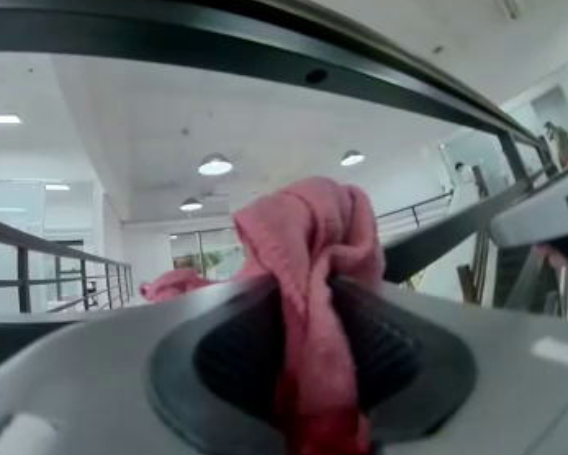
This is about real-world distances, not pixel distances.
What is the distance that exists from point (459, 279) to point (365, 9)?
11.793 feet

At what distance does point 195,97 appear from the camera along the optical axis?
302.2 centimetres

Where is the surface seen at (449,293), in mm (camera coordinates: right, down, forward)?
(1952, 903, 2724)

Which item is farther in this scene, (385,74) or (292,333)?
(385,74)

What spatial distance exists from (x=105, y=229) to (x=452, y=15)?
20.956 feet

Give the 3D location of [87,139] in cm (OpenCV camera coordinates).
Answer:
(-199.2, -74.4, 201.2)

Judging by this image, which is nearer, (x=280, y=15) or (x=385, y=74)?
(x=280, y=15)

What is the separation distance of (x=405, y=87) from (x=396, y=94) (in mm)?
13

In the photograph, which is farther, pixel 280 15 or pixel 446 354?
pixel 280 15

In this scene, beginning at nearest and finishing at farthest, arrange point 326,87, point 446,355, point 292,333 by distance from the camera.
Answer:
point 446,355
point 292,333
point 326,87

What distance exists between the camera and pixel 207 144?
169.10 inches

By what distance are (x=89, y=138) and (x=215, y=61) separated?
272.7 cm

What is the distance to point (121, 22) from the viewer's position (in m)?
0.097

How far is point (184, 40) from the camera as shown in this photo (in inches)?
4.89

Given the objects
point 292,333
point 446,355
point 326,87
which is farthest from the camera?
point 326,87

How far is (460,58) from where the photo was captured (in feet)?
9.479

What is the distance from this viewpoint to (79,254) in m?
1.736

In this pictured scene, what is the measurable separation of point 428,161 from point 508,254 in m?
2.880

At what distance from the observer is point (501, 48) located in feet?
8.799

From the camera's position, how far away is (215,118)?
3592 mm

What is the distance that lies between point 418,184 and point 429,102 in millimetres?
5824

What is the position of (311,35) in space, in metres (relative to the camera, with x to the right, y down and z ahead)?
(0.022, -0.156, 0.160)

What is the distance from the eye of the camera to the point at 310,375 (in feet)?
0.370
